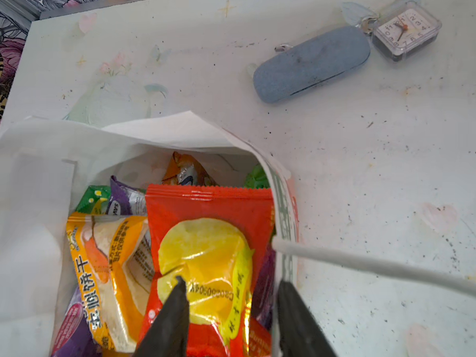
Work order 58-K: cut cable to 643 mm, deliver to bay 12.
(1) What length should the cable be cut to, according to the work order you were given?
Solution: 643 mm
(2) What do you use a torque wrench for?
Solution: A torque wrench is used to tighten a bolt or nut to a specific torque.
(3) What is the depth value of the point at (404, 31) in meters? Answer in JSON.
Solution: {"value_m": 0.343}
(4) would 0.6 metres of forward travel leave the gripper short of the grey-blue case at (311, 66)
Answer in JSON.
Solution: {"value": false}
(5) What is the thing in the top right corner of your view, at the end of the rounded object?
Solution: A small clear square item
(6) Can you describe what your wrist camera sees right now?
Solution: I see an open white bag holding several colourful packets, on a pale surface with faint floral marks. Behind it lie a grey-blue rounded case and a small clear square item. Dark gripper fingertips show at the bottom edge.
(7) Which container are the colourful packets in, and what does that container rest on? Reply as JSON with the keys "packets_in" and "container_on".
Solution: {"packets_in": "open white bag", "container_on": "pale tabletop"}
